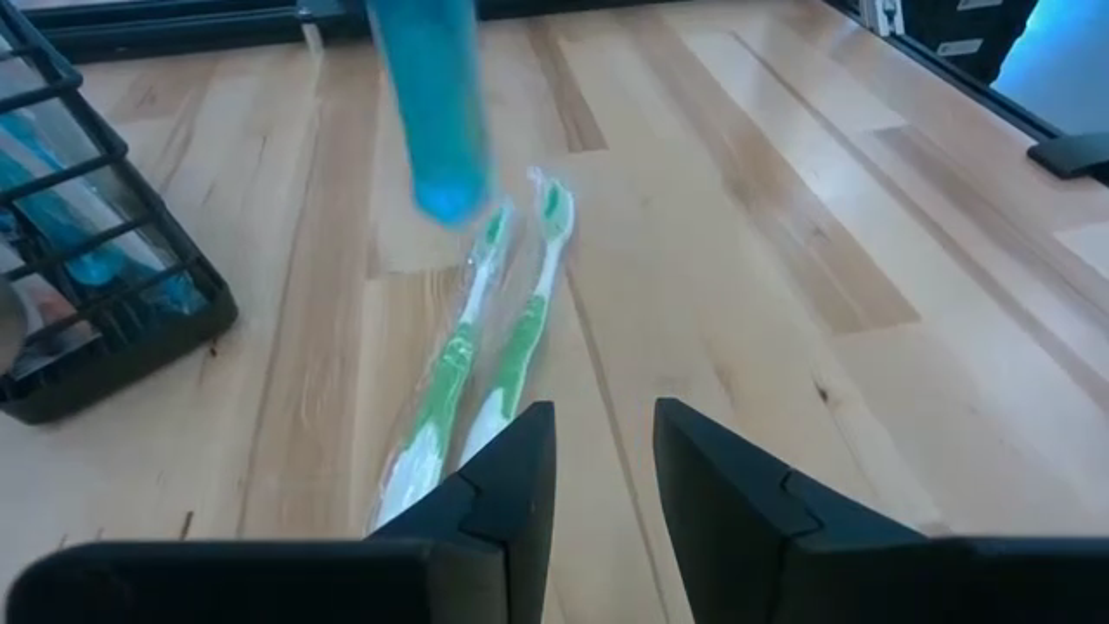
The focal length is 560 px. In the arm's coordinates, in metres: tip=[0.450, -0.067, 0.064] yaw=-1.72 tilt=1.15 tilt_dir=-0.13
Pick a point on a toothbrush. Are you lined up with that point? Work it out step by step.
Toothbrush: pixel (551, 198)
Going straight down, the gripper lands at: (606, 565)
Offset right in the image ≈ -0.015 m
Offset up in the image ≈ 0.153 m
Image right, in the arm's axes = (cos(yaw), sin(yaw)) = (cos(-1.72), sin(-1.72)) = (-0.149, -0.989)
Image up, in the arm's axes = (-sin(yaw), cos(yaw)) = (0.989, -0.149)
Move = offset right × image right + offset up × image up = -0.015 × (-0.149, -0.989) + 0.153 × (0.989, -0.149) = (0.154, -0.008) m
Goal = tip + move = (0.450, -0.067) + (0.154, -0.008) = (0.604, -0.075) m
Distance to move = √(0.154² + (-0.008)²) = 0.154 m
Lined up (within 0.02 m)? 0.154 ≥ 0.02, so no
